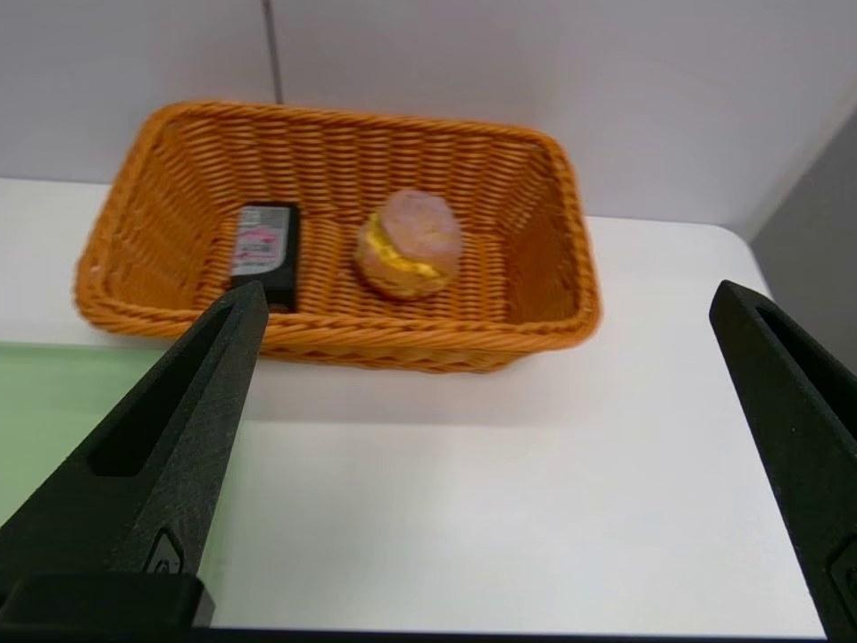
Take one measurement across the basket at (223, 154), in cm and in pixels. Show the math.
Real size ~ 29.5 cm
Edges: (99, 217), (591, 259)
Size in the image = sqrt((591 - 99)**2 + (259 - 217)**2) = 494 px
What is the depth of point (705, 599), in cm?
33.0
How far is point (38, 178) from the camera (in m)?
0.46
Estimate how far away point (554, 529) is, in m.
0.35
